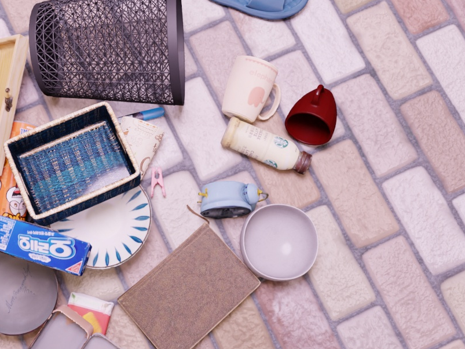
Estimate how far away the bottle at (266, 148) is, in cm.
96.5
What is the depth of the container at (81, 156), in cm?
87.6
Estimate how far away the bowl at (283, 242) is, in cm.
92.7
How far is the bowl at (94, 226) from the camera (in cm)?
93.2
